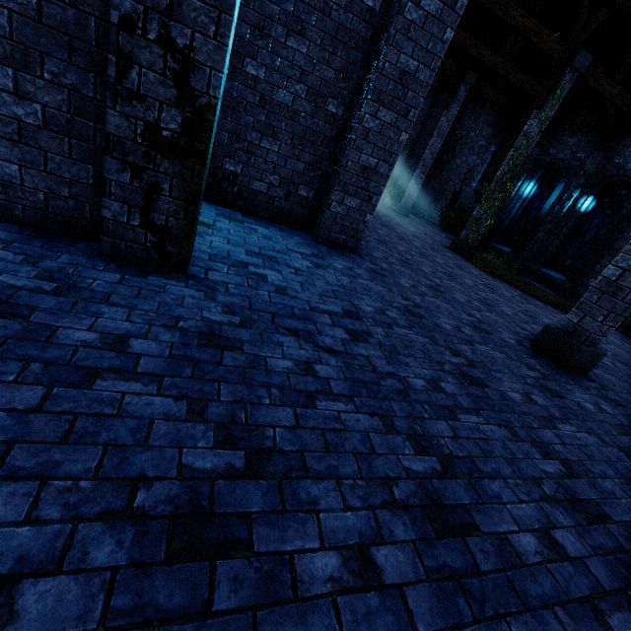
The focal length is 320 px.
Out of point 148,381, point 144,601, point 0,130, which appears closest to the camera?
point 144,601

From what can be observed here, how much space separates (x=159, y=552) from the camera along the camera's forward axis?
1.37 m

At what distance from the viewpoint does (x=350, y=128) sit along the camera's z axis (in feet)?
19.4

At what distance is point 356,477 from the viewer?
2047 mm

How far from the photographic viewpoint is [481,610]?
64.3 inches

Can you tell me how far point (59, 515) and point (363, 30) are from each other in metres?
7.10

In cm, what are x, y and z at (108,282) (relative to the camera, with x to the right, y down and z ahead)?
(-188, -30, 287)

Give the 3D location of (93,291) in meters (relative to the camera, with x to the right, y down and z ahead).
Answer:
(-1.89, -0.21, 2.69)

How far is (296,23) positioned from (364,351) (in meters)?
5.36

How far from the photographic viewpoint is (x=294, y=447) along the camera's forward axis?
2.08 meters

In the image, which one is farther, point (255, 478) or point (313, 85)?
point (313, 85)

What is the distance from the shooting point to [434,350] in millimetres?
4129

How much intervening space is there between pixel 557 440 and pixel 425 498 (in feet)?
7.21

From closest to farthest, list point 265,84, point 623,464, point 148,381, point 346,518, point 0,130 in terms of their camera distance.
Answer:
point 346,518
point 148,381
point 0,130
point 623,464
point 265,84

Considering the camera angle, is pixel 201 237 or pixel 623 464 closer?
pixel 623 464

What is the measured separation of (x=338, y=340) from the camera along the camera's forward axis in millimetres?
3479

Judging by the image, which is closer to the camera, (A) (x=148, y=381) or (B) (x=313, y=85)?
(A) (x=148, y=381)

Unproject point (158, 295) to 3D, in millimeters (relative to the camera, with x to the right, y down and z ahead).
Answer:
(-1484, -191, 2977)

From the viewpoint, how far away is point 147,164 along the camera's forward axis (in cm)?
285

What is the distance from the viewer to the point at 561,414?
3.87 m

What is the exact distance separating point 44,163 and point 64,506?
3054 mm

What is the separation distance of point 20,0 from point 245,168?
3751 millimetres

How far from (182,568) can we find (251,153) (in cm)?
614
